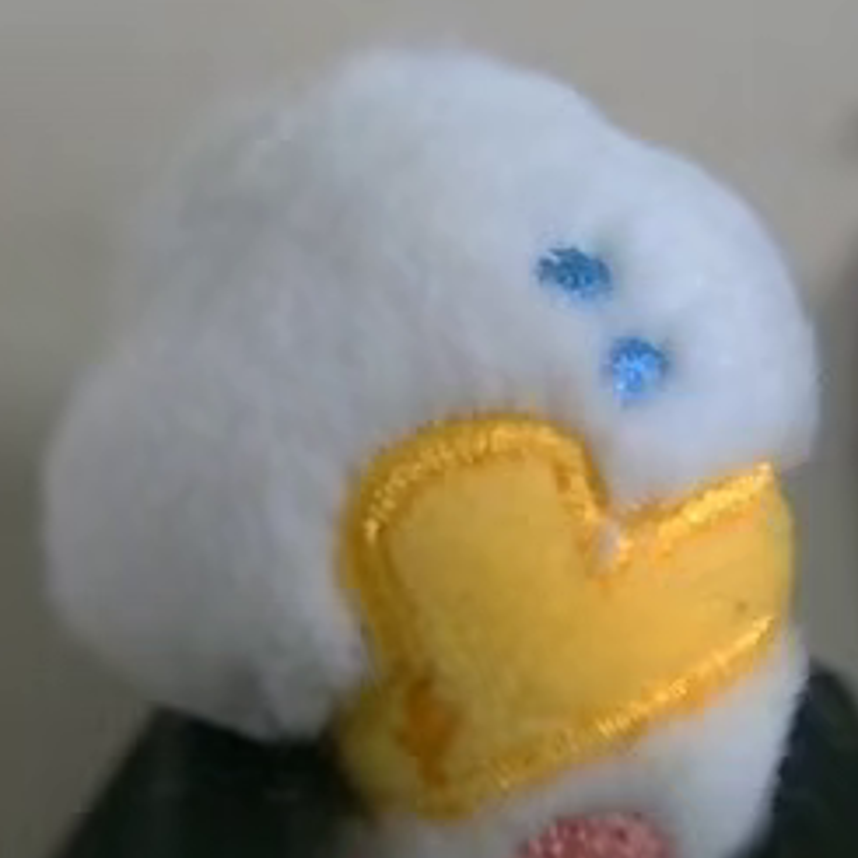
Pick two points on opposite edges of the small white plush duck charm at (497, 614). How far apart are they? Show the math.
Physical span: about 4.0 cm
Endpoints: (56, 597), (794, 627)
Apparent span = sqrt((794 - 56)^2 + (627 - 597)^2) = 739 px
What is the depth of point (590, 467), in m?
0.07
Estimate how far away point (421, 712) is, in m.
0.07
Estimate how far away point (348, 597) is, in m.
0.07
